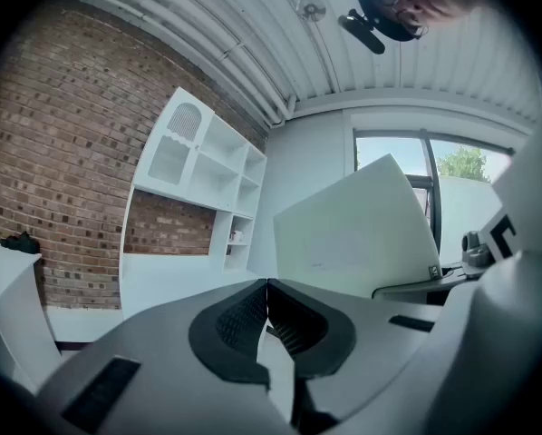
- How far does the white shelf at (199, 166) lie from the point of view of this shot (centimetres)? Reply in plain English.
- The estimated depth of the white shelf at (199, 166) from the camera is 101.2 cm.
- Range to the point at (389, 275) (centimetres)? Reply in plain English.
- The camera sees the point at (389, 275) at a depth of 11.3 cm.
- the depth at the point at (235, 128) (centimetres)? Reply in plain English.
- In this image, the depth of the point at (235, 128) is roughly 134.7 cm.
- Which one is farther, camera-wise: the point at (258, 207) or the point at (247, 225)? Reply in plain English.
- Looking at the point at (258, 207) and the point at (247, 225), the one further back is the point at (258, 207).
- Need to know the nearer one: the point at (365, 187) or the point at (147, 216). Reply in plain English.
- Between the point at (147, 216) and the point at (365, 187), the nearer to the camera turns out to be the point at (365, 187).
- What's the distance from my viewpoint to the point at (255, 119) (centimetres)? Reply in plain English.
- The point at (255, 119) appears at a camera distance of 158.6 cm.
- how far is the white shelf at (199, 166) from the point at (147, 216) in real life
Use centimetres. Reply in plain English.
- A straight line from the point at (147, 216) to the white shelf at (199, 166) would be 56.4 cm long.
